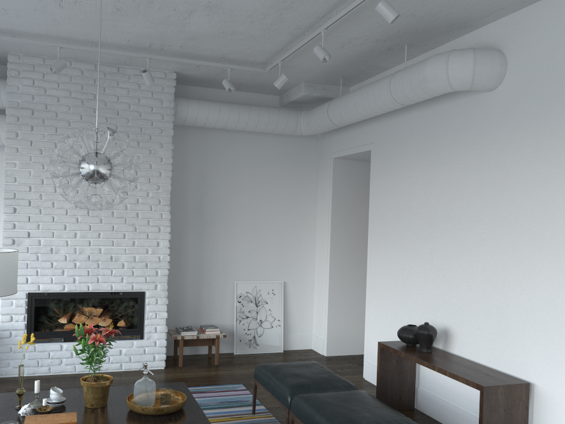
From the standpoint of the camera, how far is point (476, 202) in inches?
176

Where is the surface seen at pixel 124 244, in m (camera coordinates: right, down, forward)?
(-1.67, 0.34, 5.92)

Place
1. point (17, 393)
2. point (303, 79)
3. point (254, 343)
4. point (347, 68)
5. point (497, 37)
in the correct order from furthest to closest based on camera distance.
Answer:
point (254, 343) → point (303, 79) → point (347, 68) → point (497, 37) → point (17, 393)

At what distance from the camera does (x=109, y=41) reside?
16.8ft

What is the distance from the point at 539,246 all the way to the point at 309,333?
3945 millimetres

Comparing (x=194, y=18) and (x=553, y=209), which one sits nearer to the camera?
(x=553, y=209)

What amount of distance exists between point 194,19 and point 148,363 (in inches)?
141

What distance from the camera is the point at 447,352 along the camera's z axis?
473cm

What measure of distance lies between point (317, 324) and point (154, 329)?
2.18m

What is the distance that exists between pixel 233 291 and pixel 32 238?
2435 millimetres

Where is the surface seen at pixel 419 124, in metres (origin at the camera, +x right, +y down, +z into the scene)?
(1.26, -0.81, 5.26)

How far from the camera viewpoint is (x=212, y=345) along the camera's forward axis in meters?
6.47

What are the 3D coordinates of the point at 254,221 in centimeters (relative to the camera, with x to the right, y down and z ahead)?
(-35, 12, 705)

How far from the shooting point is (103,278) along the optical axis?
585cm

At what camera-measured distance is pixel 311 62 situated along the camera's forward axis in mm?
5635

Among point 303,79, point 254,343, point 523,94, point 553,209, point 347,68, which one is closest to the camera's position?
point 553,209

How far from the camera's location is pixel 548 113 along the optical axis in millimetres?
3838

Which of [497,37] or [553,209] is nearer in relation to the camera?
[553,209]

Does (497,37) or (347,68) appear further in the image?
(347,68)

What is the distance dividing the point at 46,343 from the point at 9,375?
461 mm

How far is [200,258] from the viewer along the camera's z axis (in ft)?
22.3

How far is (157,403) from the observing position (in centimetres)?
372

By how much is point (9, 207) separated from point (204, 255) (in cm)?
226
